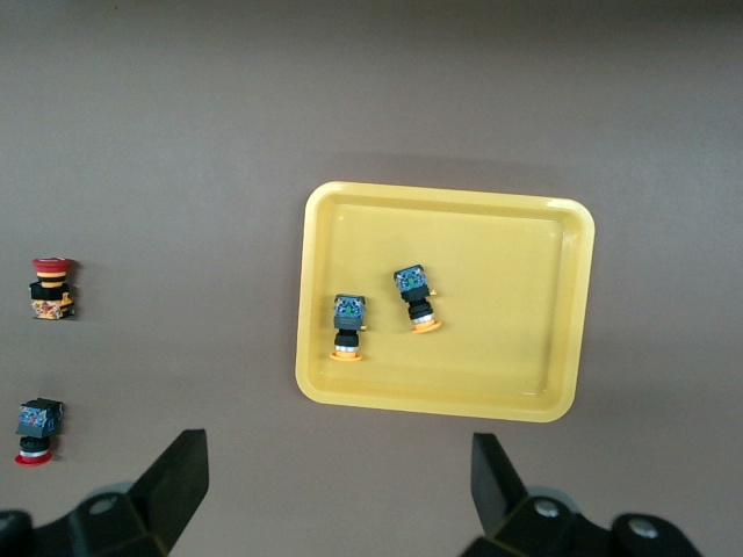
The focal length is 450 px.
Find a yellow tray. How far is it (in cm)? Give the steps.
Pixel: (546, 383)
Opposite edges: (299, 290), (584, 313)
Size in the image = √((584 - 299)² + (313 - 290)²) = 286 px
Real size ≈ 33.5 cm
Depth = focal length × real size / size in the image = 450 × 33.5 / 286 = 52.7 cm
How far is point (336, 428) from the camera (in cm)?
57.5
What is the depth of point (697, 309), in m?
0.538
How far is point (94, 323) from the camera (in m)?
0.579
